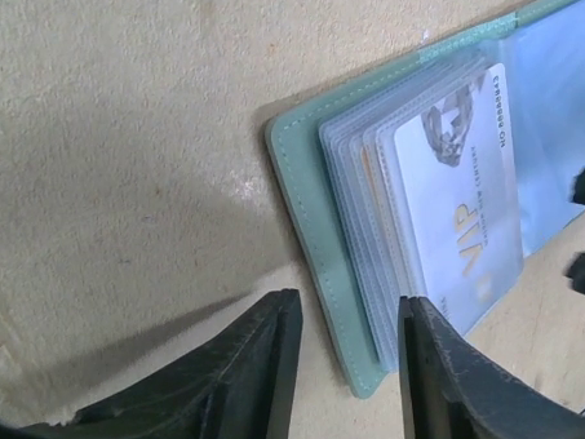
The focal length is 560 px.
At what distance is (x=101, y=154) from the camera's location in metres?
0.131

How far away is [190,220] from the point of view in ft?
0.481

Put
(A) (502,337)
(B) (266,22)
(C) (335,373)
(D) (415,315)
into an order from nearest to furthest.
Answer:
1. (D) (415,315)
2. (B) (266,22)
3. (C) (335,373)
4. (A) (502,337)

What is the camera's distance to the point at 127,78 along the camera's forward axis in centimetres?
12.9

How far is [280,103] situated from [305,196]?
2.8 cm

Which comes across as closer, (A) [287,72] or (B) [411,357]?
(B) [411,357]

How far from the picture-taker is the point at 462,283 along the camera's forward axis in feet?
0.605

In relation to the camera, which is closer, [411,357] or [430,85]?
[411,357]

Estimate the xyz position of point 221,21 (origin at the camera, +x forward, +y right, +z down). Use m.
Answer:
(0.136, -0.016, -0.047)

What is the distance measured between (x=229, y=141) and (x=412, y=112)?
0.050 metres

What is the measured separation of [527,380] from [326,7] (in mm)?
217

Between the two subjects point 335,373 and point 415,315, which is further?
point 335,373

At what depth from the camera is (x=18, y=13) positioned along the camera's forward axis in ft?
0.377

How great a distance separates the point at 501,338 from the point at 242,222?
0.152 metres

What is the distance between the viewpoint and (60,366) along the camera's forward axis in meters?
0.140

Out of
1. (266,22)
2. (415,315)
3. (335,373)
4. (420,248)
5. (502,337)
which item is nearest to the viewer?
(415,315)

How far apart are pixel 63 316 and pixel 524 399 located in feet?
0.344

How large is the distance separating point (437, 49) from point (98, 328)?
0.127m

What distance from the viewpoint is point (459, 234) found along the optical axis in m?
0.176

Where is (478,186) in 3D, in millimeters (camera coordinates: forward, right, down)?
(176, 61, -11)

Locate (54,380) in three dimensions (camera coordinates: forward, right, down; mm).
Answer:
(140, -55, 38)

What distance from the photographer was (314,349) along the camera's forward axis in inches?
7.19

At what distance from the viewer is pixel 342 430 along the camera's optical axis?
202 mm
